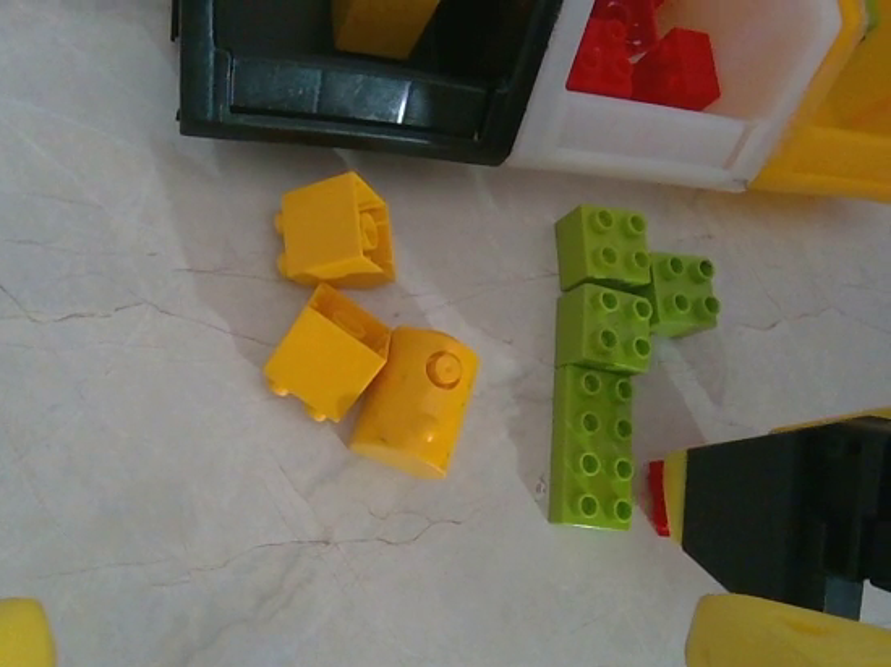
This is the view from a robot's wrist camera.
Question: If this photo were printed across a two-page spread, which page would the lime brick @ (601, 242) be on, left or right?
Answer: right

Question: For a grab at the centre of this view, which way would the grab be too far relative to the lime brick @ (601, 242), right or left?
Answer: left

